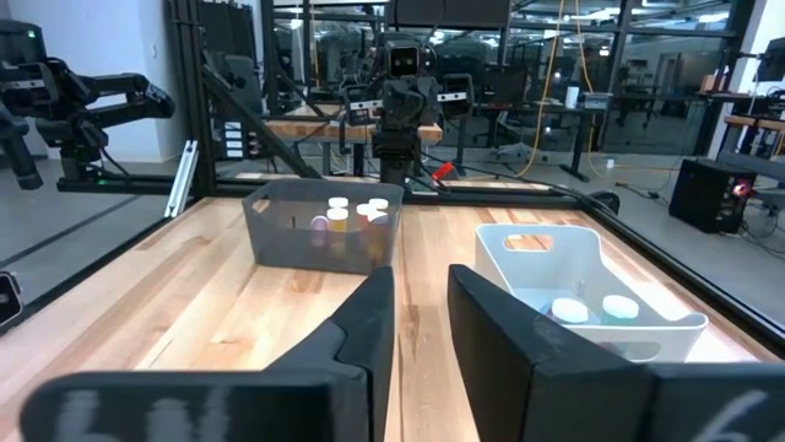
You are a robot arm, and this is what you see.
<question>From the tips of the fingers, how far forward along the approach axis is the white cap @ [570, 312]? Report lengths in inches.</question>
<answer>7.9 inches</answer>
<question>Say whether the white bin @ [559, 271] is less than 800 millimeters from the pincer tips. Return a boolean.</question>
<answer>True</answer>
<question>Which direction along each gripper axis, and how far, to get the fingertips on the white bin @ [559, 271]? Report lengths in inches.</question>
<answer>Right by 7.2 inches; down by 6.4 inches; forward by 12.3 inches</answer>
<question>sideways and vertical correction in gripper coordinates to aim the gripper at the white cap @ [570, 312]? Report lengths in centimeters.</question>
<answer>Right by 14.6 centimeters; down by 14.2 centimeters</answer>
